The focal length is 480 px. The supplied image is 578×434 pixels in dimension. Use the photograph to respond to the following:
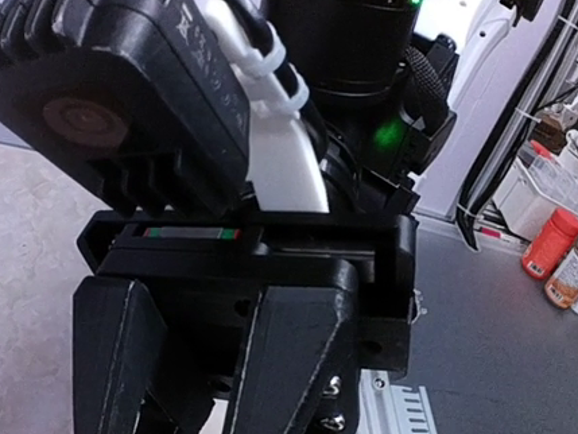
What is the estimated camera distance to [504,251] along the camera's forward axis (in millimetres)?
706

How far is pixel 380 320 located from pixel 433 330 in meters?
0.41

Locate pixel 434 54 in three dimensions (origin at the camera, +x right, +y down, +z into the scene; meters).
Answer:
(0.075, -0.083, 0.227)

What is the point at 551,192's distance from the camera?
2.356ft

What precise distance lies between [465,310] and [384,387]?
191 millimetres

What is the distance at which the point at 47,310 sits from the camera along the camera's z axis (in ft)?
1.17

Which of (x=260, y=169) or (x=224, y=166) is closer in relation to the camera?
(x=224, y=166)

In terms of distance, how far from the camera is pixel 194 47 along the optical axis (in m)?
0.07

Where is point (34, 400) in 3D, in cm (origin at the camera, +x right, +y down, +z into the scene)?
(-18.2, 13.1, 29.0)

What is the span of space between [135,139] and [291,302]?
0.161 feet

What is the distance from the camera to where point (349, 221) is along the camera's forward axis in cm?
11.8

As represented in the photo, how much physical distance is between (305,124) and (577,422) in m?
0.54

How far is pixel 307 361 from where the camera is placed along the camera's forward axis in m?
0.09

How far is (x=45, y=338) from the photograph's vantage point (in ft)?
1.10

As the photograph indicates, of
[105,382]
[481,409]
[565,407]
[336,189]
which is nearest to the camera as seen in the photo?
[105,382]

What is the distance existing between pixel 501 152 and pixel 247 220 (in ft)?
2.04

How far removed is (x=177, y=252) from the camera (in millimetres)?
120

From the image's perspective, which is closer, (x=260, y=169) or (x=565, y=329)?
(x=260, y=169)

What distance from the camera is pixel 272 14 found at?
0.491 feet

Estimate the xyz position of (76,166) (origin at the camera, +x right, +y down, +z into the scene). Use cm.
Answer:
(-4.0, -1.0, 8.3)

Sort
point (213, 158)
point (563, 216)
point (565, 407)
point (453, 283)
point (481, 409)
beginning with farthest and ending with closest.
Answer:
point (563, 216) → point (453, 283) → point (565, 407) → point (481, 409) → point (213, 158)

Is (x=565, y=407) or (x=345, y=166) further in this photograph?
(x=565, y=407)

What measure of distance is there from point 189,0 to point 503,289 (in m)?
0.65
